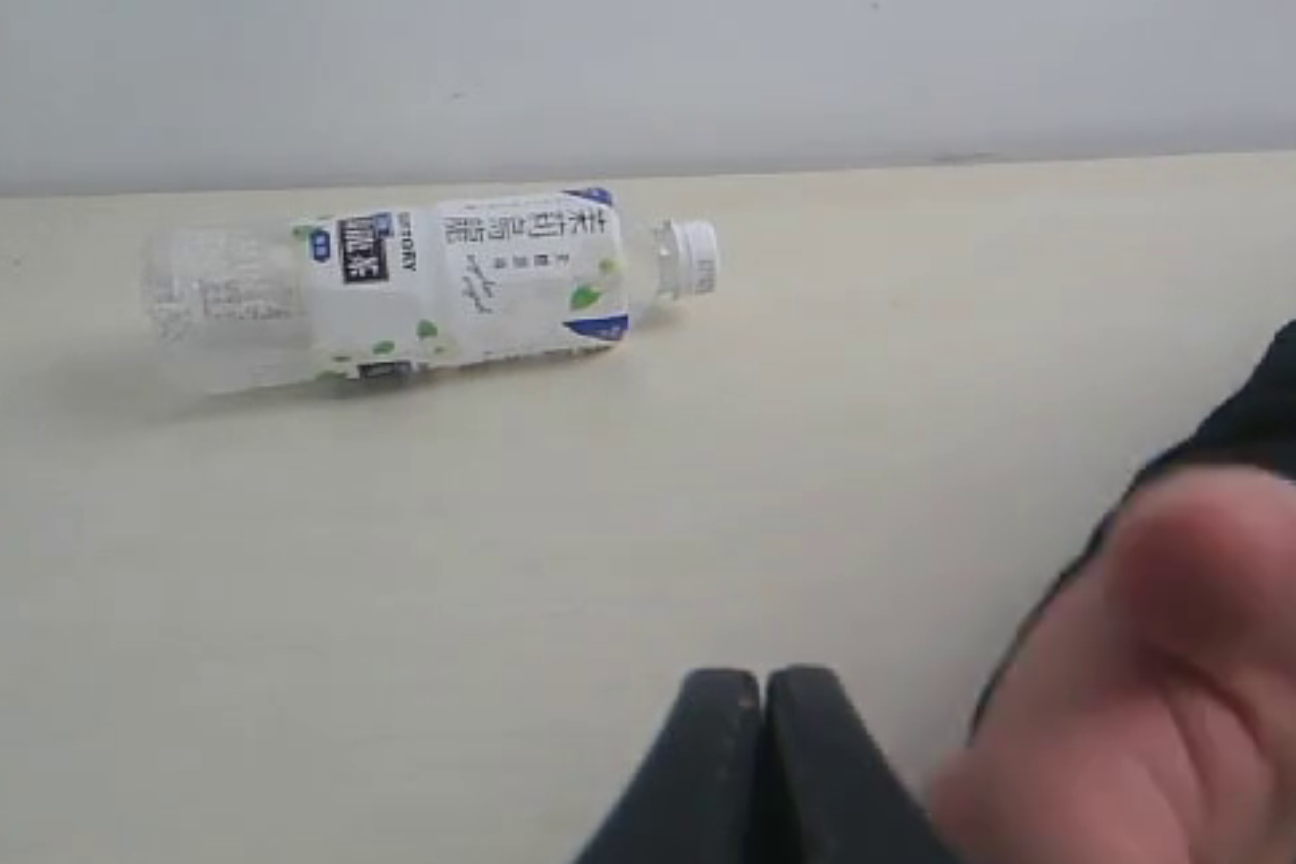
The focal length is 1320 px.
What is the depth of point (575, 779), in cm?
35.5
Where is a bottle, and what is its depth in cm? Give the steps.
Pixel: (452, 285)
Opposite edges: (150, 315), (716, 258)
Apparent size = sqrt((716 - 150)**2 + (315 - 258)**2) = 569 px
Actual size ~ 21.4 cm
Distance from the camera = focal length * actual size / apparent size = 1320 * 21.4 / 569 = 49.6 cm
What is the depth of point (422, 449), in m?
0.485
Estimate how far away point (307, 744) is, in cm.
36.9
